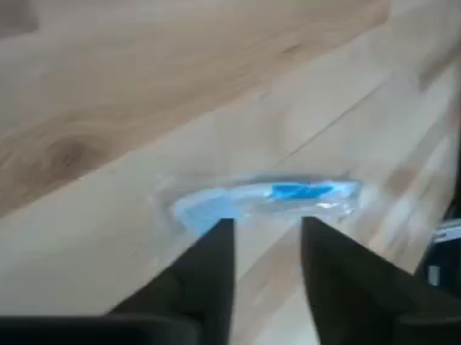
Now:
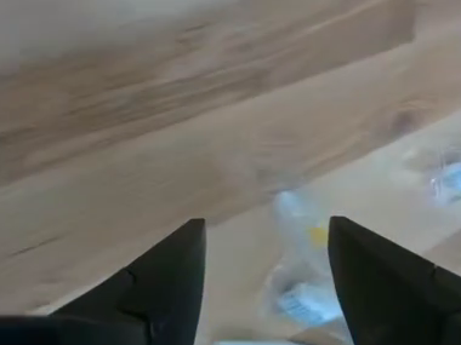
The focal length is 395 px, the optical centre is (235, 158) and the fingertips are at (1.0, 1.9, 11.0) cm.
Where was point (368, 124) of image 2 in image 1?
out of view
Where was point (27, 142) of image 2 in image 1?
out of view
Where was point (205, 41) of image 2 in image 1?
out of view
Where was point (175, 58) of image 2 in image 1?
out of view
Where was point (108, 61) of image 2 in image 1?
out of view
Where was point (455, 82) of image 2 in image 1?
[150, 92]
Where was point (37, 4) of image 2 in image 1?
out of view
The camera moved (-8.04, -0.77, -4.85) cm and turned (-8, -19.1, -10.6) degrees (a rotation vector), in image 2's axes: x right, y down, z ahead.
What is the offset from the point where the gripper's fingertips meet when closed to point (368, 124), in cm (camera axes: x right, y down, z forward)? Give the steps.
Match in image 1: out of view, so can't triangulate
Depth ≈ 16.3 cm
Right of the camera = (x − centre x) × depth / focal length = (368 − 235) × 16.3 / 395 = 5.5 cm
Down from the camera = (y − centre y) × depth / focal length = (124 − 158) × 16.3 / 395 = -1.4 cm
From the fingertips = (right, down, depth) − fingertips = (5.5, -1.4, 16.3) − (1.0, 1.9, 11.0) = (4.5, -3.3, 5.3) cm
If I closed now, would that point be between the fingertips? no
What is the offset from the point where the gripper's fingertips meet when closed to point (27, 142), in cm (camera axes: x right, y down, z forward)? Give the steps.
Match in image 1: out of view, so can't triangulate
Depth ≈ 10.1 cm
Right of the camera = (x − centre x) × depth / focal length = (27 − 235) × 10.1 / 395 = -5.3 cm
Down from the camera = (y − centre y) × depth / focal length = (142 − 158) × 10.1 / 395 = -0.4 cm
From the fingertips = (right, down, depth) − fingertips = (-5.3, -0.4, 10.1) − (1.0, 1.9, 11.0) = (-6.3, -2.3, -0.9) cm
If I closed now, would that point be between the fingertips? no
